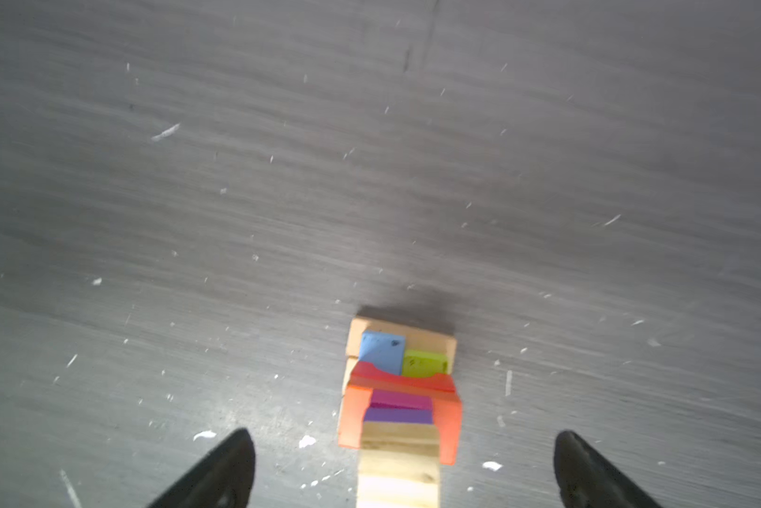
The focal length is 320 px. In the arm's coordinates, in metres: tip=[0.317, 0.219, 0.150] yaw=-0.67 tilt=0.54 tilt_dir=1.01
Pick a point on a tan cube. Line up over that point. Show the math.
Tan cube: at (396, 489)
Going straight down, the gripper lands at: (413, 360)
Gap right in the picture ≈ -0.003 m
Gap up in the picture ≈ -0.023 m
Picture right, in the arm's axes = (cos(yaw), sin(yaw)) = (cos(-0.67), sin(-0.67)) = (0.784, -0.621)
Picture up, in the arm's axes = (-sin(yaw), cos(yaw)) = (0.621, 0.784)
Move = gap right * picture right + gap up * picture up = -0.003 * (0.784, -0.621) + (-0.023) * (0.621, 0.784) = (-0.017, -0.016) m
New position = tip + move = (0.317, 0.219) + (-0.017, -0.016) = (0.300, 0.203) m
Length of the move = sqrt((-0.017)^2 + (-0.016)^2) = 0.023 m
Lined up before moving (within 0.02 m)? 0.023 >= 0.02, so no
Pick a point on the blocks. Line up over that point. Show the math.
Blocks: at (402, 436)
Going straight down, the gripper lands at: (413, 360)
Gap right in the picture ≈ -0.002 m
Gap up in the picture ≈ -0.008 m
Picture right, in the arm's axes = (cos(yaw), sin(yaw)) = (cos(-0.67), sin(-0.67)) = (0.784, -0.621)
Picture up, in the arm's axes = (-sin(yaw), cos(yaw)) = (0.621, 0.784)
Move = gap right * picture right + gap up * picture up = -0.002 * (0.784, -0.621) + (-0.008) * (0.621, 0.784) = (-0.007, -0.005) m
New position = tip + move = (0.317, 0.219) + (-0.007, -0.005) = (0.310, 0.214) m
Length of the move = sqrt((-0.007)^2 + (-0.005)^2) = 0.009 m
Lined up before moving (within 0.02 m)? 0.009 < 0.02, so yes
